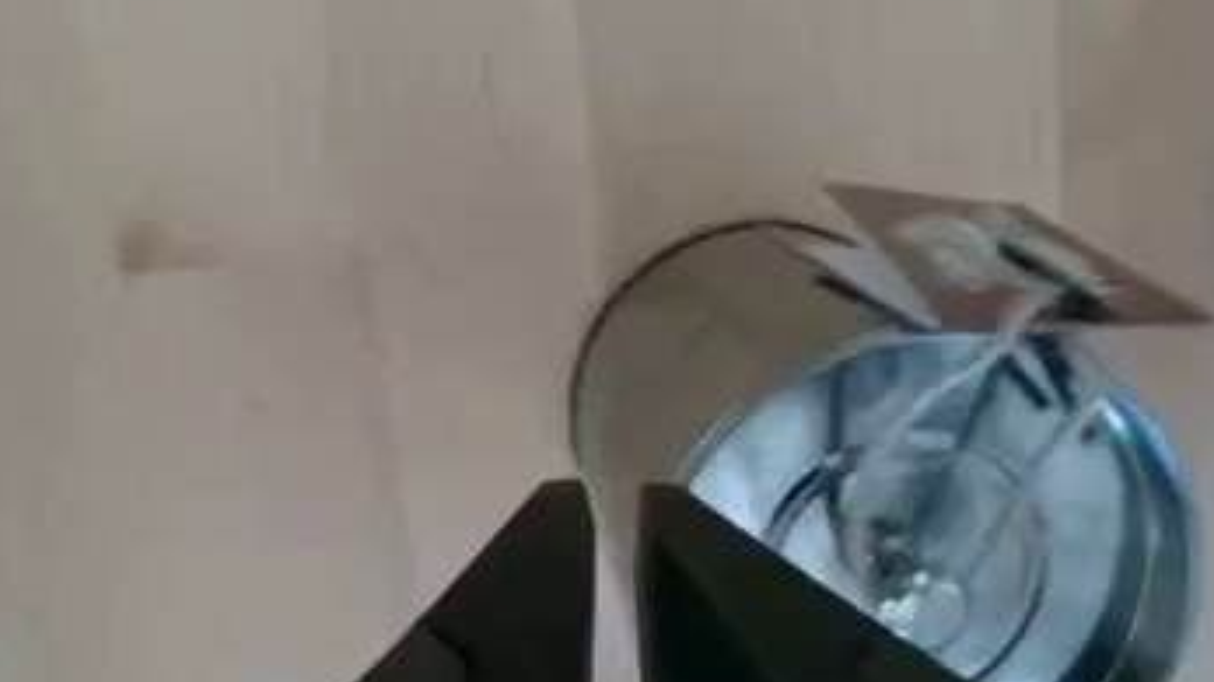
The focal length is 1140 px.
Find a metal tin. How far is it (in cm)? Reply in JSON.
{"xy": [907, 501], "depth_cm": 14.9}
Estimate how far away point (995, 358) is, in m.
0.14
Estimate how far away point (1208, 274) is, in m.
0.23
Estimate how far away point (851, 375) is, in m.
0.14
